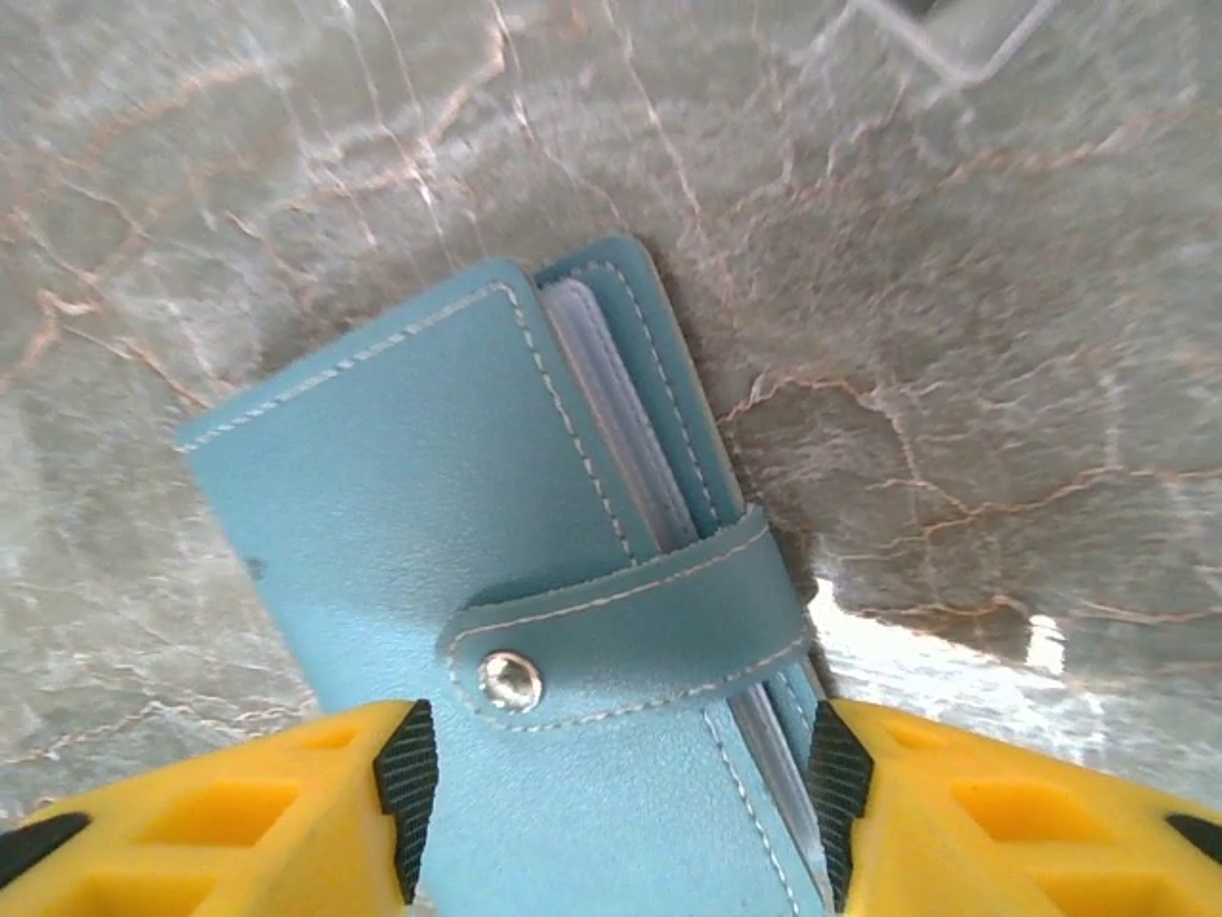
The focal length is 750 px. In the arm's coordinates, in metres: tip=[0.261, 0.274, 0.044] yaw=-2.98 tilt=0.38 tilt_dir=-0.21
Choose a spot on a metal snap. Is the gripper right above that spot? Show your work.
Metal snap: pixel (508, 677)
Going straight down, the gripper lands at: (643, 695)
Offset right in the picture ≈ -0.018 m
Offset up in the picture ≈ 0.000 m
Picture right, in the arm's axes = (cos(yaw), sin(yaw)) = (cos(-2.98), sin(-2.98)) = (-0.987, -0.161)
Picture up, in the arm's axes = (-sin(yaw), cos(yaw)) = (0.161, -0.987)
Move = offset right × picture right + offset up × picture up = -0.018 × (-0.987, -0.161) + 0.000 × (0.161, -0.987) = (0.018, 0.003) m
Goal = tip + move = (0.261, 0.274) + (0.018, 0.003) = (0.279, 0.277) m
Distance to move = √(0.018² + 0.003²) = 0.018 m
Lined up (within 0.02 m)? 0.018 < 0.02, so yes
